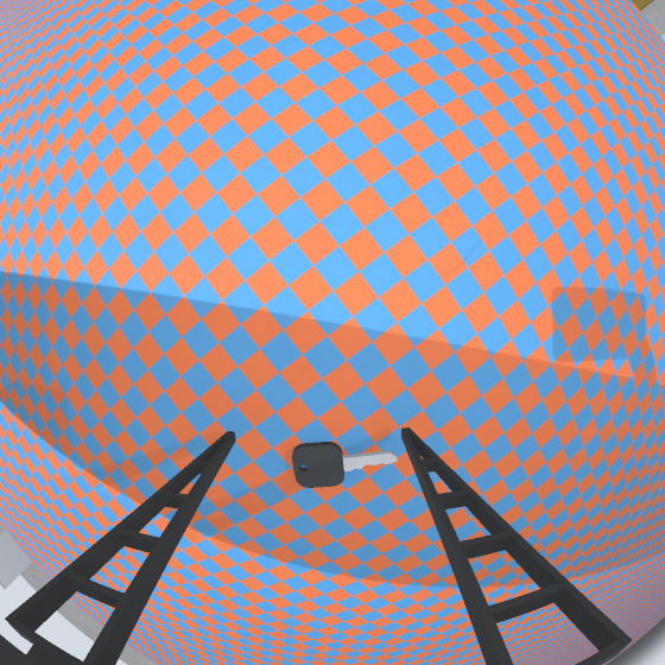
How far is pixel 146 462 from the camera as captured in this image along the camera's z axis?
0.147m

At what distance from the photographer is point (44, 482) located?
15.6 cm

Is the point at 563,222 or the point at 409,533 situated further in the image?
the point at 409,533

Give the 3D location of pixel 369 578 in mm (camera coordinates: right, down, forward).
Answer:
(23, 154, 158)

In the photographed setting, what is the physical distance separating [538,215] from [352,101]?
103mm

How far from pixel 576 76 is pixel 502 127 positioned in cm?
8.7

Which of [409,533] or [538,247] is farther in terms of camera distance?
[409,533]

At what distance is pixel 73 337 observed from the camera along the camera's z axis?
0.138m

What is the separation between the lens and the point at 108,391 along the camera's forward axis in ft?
0.464

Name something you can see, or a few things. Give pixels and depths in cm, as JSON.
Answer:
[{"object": "key", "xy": [330, 463], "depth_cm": 14.0}]

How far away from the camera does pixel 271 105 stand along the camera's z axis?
0.392 feet

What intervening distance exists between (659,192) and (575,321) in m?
0.128

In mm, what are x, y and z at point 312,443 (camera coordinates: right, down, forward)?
(-9, 51, 142)

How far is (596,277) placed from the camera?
128 mm

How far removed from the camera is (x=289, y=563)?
15.6 cm

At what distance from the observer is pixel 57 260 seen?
0.131 m

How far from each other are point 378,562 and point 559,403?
0.452 feet
